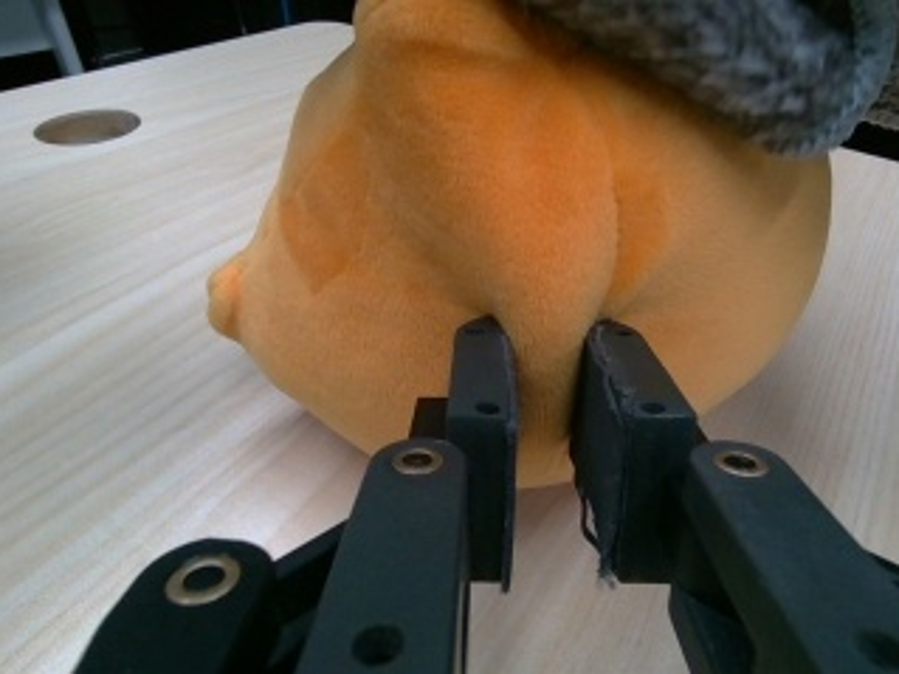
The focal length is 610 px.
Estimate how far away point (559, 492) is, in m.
0.157
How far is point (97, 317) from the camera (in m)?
0.200
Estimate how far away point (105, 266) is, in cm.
22.2
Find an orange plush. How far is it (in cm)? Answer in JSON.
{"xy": [514, 187], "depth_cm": 10.1}
